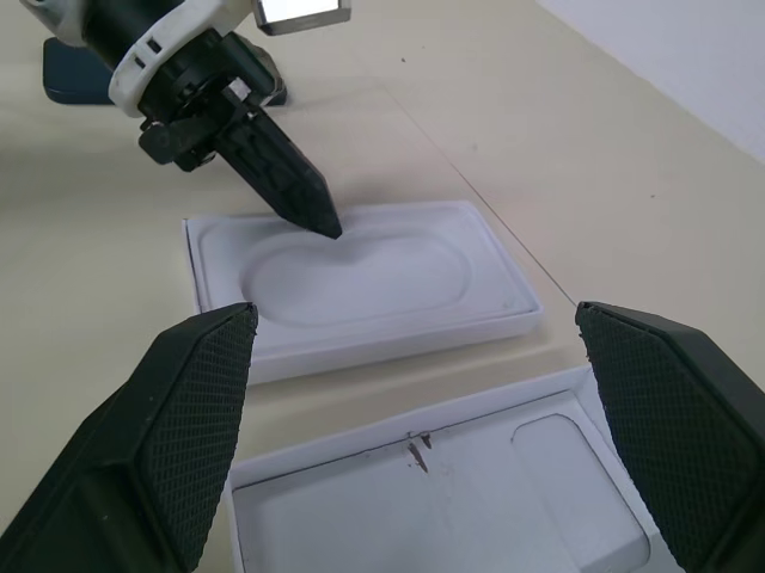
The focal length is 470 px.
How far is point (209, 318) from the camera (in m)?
0.088
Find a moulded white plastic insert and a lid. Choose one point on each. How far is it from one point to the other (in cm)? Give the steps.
Moulded white plastic insert: at (418, 277), depth: about 27.7 cm
Lid: at (165, 464), depth: about 6.2 cm
Gap in the image plane: about 6.0 cm
Depth gap = 27.7 - 6.2 = 21.5 cm
Straight-line distance = sqrt(gap in the image plane^2 + depth gap^2) = sqrt(6.0^2 + 21.5^2) = 22.3 cm
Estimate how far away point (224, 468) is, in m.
0.080
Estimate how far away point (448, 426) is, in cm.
22.1
